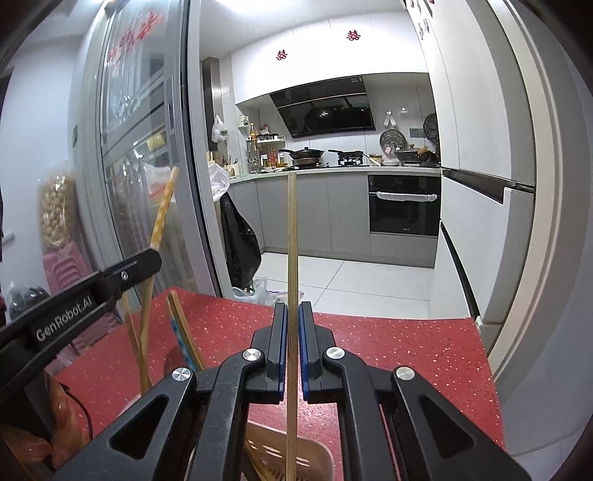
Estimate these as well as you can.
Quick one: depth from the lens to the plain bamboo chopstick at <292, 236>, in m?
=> 0.142 meters
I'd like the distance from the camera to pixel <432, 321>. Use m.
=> 0.350 meters
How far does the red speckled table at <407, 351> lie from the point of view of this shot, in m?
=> 0.301 meters
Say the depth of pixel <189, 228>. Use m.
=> 0.493 meters
